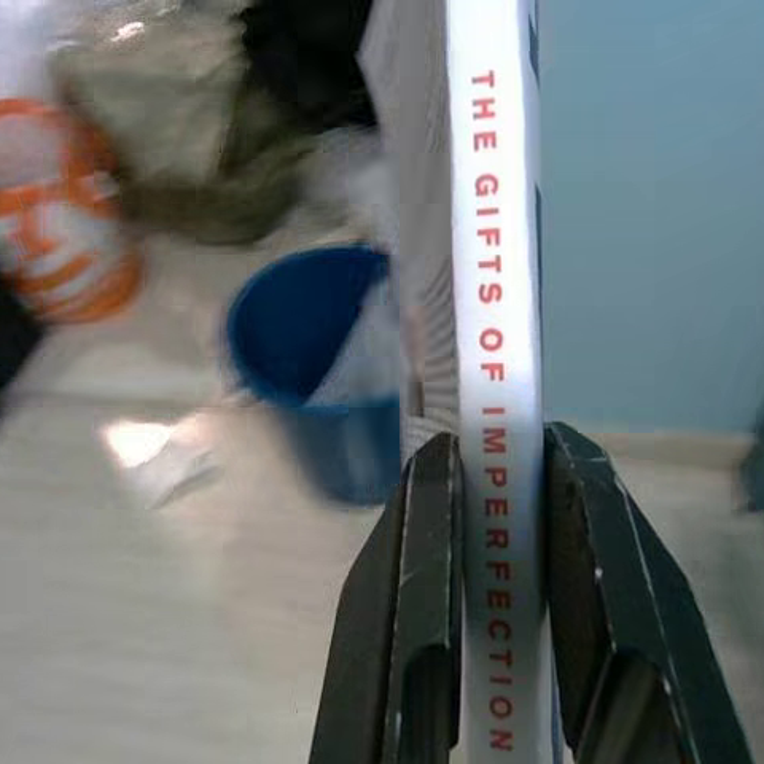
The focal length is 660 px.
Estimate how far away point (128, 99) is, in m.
0.98
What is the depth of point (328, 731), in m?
0.06
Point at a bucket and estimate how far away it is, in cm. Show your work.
Position in the image: (293, 317)
Edge pixels: (303, 254), (321, 489)
Apparent span = √((321 − 303)² + (489 − 254)²) = 236 px
Physical span ≈ 31.0 cm
Depth = focal length × physical span ÷ apparent span = 660 × 31.0 ÷ 236 = 86.7 cm
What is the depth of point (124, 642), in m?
0.82
